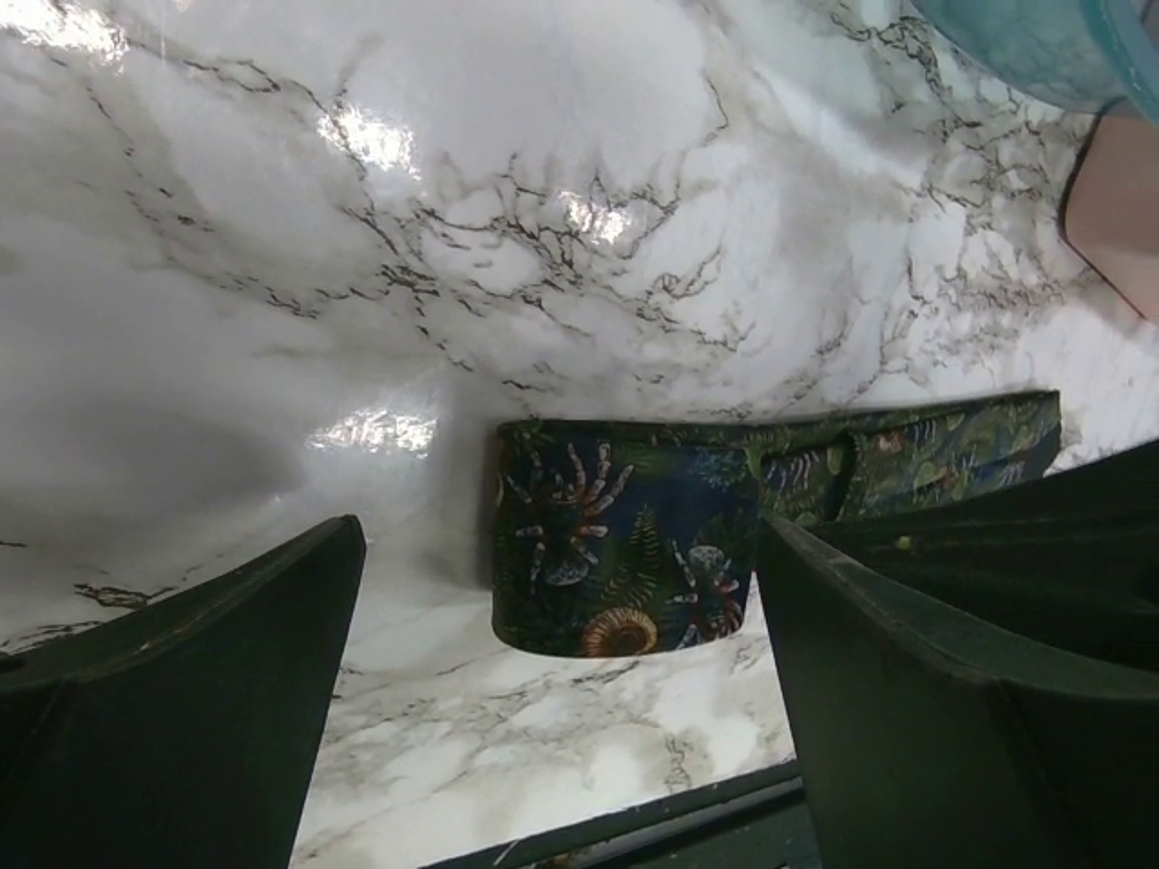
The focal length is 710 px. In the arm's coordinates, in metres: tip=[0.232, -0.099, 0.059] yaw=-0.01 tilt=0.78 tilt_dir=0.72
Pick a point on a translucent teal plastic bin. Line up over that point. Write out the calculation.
Translucent teal plastic bin: pixel (1096, 37)
Spot straight below the gripper: (450, 459)
Gap right in the image ≈ 0.122 m
Gap up in the image ≈ 0.097 m
Image right, in the arm's axes = (cos(yaw), sin(yaw)) = (cos(-0.01), sin(-0.01)) = (1.000, -0.010)
Image up, in the arm's axes = (-sin(yaw), cos(yaw)) = (0.010, 1.000)
Move = gap right · image right + gap up · image up = 0.122 · (1.000, -0.010) + 0.097 · (0.010, 1.000) = (0.123, 0.096) m
New position = tip + move = (0.232, -0.099) + (0.123, 0.096) = (0.355, -0.003) m
Distance to move = √(0.123² + 0.096²) = 0.156 m
Lined up already (within 0.02 m)? 0.156 ≥ 0.02, so no
